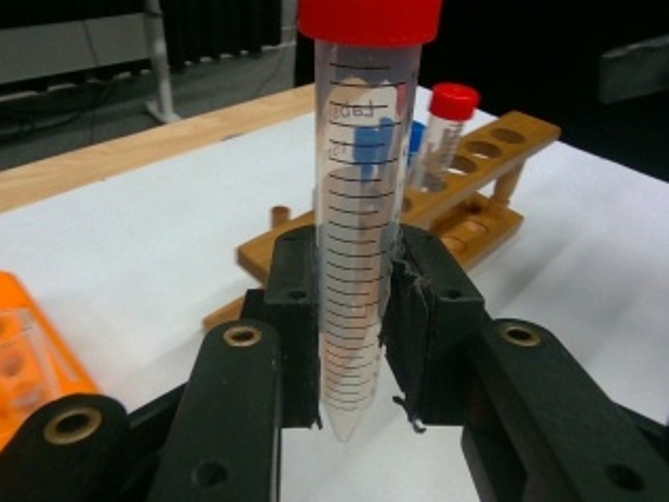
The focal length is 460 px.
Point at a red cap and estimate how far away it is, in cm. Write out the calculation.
Position in the image: (374, 22)
Endpoints: (298, 21), (437, 21)
Span in pixels = 437 - 298 = 139 px
True span ~ 1.9 cm
Depth = focal length * true span / span in pixels = 460 * 1.9 / 139 = 6.3 cm
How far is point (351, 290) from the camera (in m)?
0.087
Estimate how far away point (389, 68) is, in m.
0.064
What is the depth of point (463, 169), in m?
0.260
